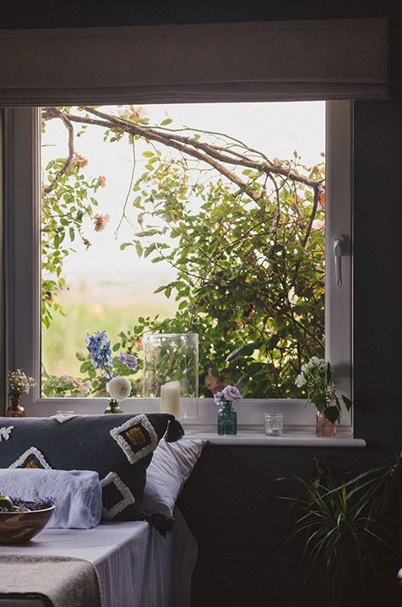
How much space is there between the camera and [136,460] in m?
2.96

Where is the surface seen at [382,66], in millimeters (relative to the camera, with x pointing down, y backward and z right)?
(-927, -3412, 709)

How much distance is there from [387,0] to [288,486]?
78.0 inches

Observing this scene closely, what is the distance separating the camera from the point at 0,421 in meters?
3.17

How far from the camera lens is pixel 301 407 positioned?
3607 millimetres

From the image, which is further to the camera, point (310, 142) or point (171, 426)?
point (310, 142)

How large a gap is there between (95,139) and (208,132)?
0.49 metres

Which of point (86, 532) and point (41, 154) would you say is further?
point (41, 154)

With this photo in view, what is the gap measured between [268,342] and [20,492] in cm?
132

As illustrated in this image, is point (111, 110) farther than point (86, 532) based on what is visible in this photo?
Yes

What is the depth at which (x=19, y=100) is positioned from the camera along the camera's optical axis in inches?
141

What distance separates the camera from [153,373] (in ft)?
11.9

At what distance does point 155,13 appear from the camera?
142 inches

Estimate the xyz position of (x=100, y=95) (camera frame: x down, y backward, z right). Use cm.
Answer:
(-84, -354, -41)

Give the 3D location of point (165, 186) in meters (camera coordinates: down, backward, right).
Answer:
(-0.50, -3.73, -0.15)

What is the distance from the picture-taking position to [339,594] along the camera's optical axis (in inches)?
121

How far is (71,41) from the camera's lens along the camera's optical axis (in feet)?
11.7

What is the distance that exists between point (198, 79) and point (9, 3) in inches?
34.9

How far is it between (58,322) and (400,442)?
1519 millimetres

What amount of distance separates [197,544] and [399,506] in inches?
31.9

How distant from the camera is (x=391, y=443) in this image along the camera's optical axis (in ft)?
11.3
